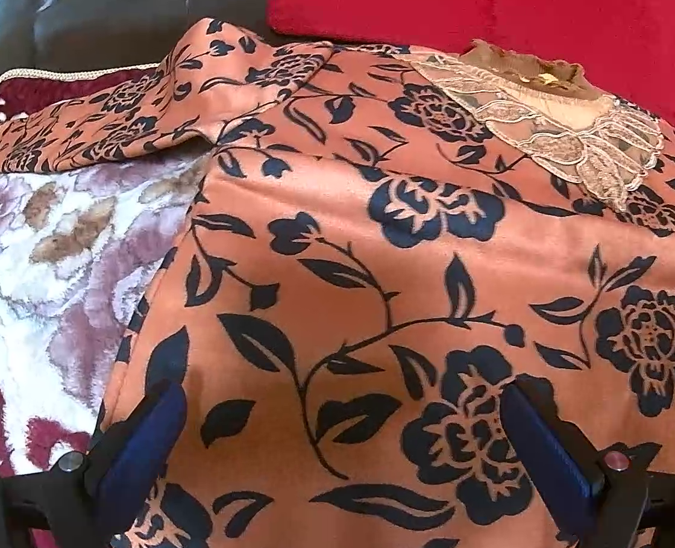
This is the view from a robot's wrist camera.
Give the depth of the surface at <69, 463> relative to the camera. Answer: 6.0cm
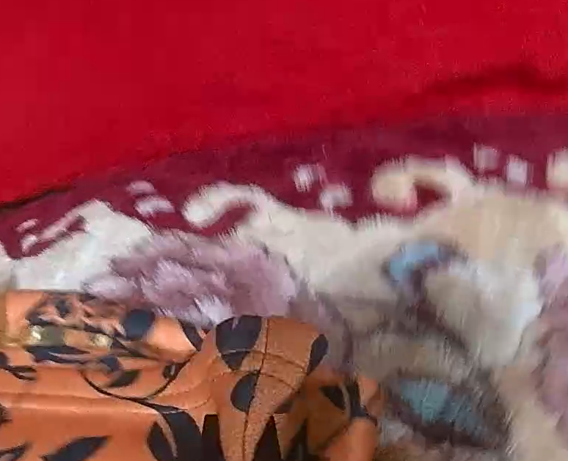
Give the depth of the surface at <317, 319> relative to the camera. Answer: 20.9cm
